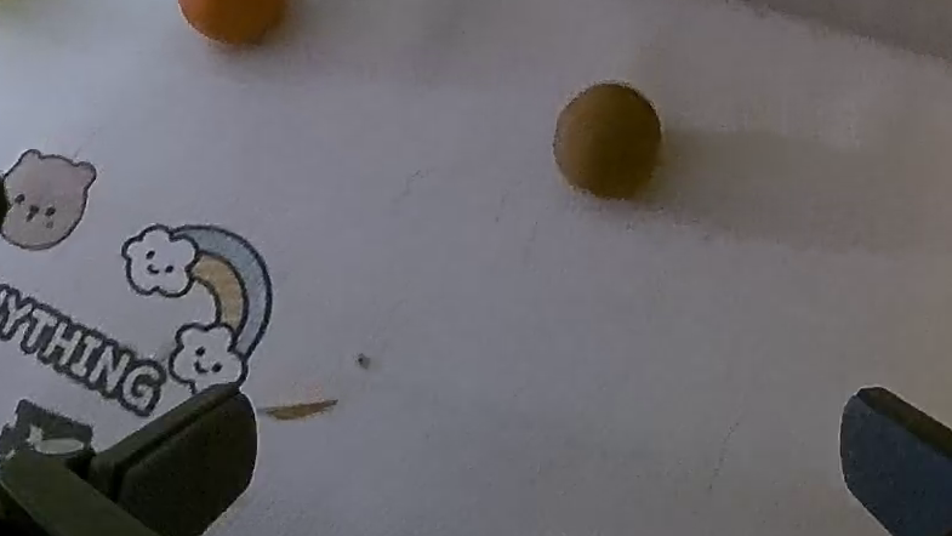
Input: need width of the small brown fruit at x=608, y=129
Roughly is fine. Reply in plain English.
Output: Roughly 3 centimetres.
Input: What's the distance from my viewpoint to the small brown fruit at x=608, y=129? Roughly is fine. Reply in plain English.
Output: 22 centimetres.
